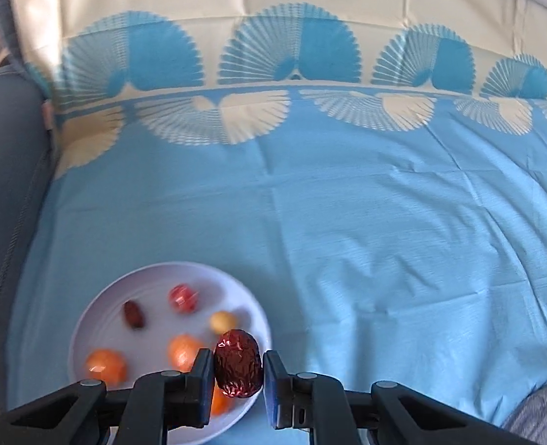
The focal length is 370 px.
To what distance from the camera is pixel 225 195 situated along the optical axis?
49.7 cm

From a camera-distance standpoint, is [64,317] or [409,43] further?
[409,43]

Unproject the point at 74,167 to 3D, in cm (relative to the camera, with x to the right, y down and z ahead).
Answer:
(-32.4, -10.0, 53.9)

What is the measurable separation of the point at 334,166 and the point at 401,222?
5.24 inches

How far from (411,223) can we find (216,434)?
356mm

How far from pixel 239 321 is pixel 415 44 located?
0.647 metres

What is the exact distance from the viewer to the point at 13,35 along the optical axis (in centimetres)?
47.5

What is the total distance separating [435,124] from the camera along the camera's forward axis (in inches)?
24.93

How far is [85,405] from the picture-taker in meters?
0.072

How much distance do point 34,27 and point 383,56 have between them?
65.5 cm

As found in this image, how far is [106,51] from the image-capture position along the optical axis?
21.19 inches

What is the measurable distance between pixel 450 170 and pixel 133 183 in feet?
1.620

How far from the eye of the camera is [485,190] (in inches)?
20.41

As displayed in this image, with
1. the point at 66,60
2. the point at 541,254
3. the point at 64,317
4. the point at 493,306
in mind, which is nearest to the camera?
the point at 64,317

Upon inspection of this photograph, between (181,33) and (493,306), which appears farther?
(181,33)

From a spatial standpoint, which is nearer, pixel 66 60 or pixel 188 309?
pixel 188 309

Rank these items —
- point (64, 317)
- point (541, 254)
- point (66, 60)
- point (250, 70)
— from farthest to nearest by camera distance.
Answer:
point (250, 70) → point (66, 60) → point (541, 254) → point (64, 317)

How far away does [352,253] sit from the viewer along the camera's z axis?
0.433m

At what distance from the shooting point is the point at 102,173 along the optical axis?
526 millimetres

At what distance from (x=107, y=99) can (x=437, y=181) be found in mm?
571

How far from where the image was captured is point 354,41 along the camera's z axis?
0.637m

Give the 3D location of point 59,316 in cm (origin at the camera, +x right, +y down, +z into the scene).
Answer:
(-23.7, 9.9, 34.8)

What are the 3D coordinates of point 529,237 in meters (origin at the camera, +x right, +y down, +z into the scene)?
(0.388, 0.008, 0.457)
